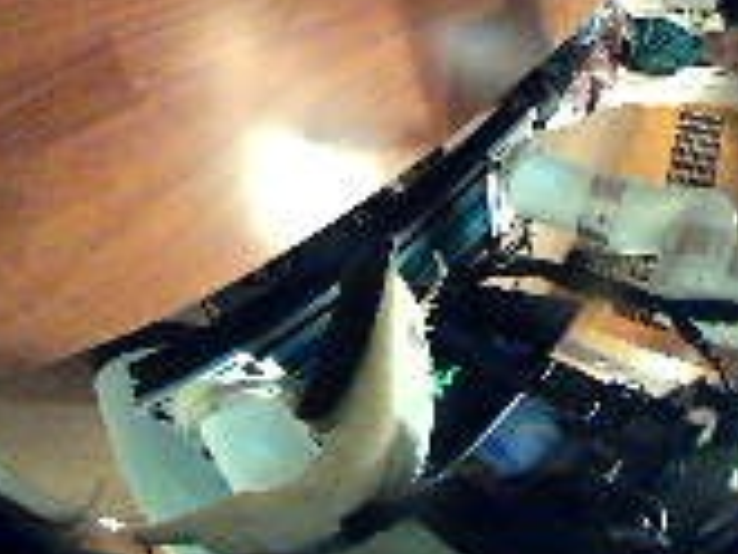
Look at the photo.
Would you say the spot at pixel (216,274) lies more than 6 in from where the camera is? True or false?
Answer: true
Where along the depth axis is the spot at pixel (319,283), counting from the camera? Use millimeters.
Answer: 356 mm
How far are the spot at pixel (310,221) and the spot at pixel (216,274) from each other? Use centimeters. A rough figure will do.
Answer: 6 cm
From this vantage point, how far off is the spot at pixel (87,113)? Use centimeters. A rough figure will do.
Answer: 11 cm
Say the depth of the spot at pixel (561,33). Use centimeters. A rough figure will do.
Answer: 30 cm
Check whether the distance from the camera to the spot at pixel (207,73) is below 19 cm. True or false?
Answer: true
